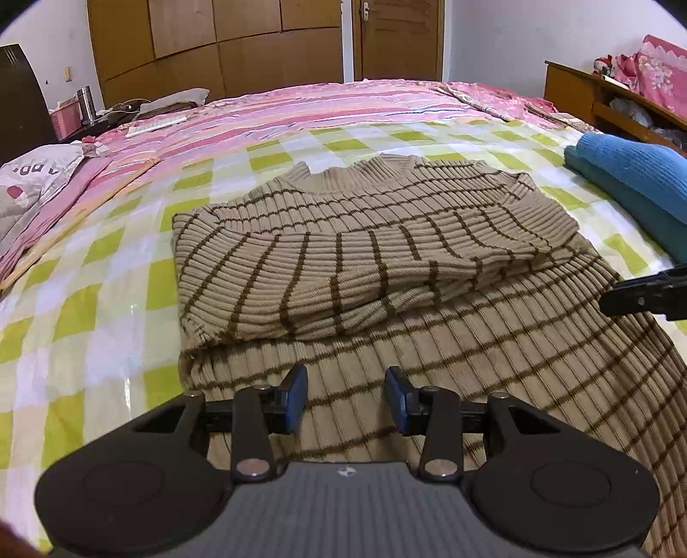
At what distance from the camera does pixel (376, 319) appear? 19.0 centimetres
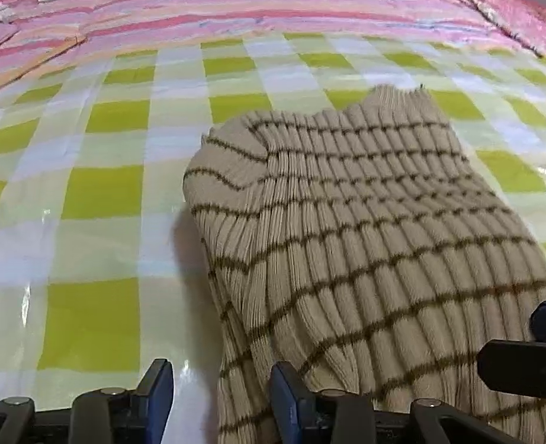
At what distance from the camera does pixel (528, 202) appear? 32.0 centimetres
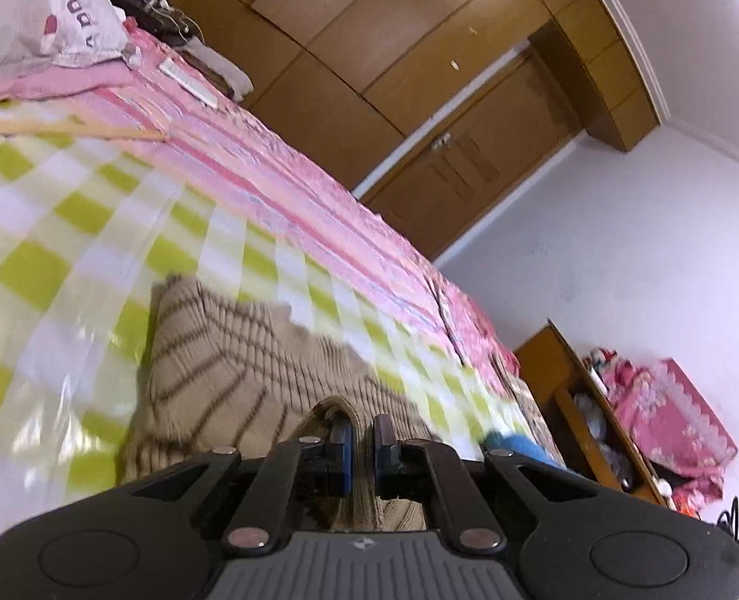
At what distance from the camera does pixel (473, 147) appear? 293.6 centimetres
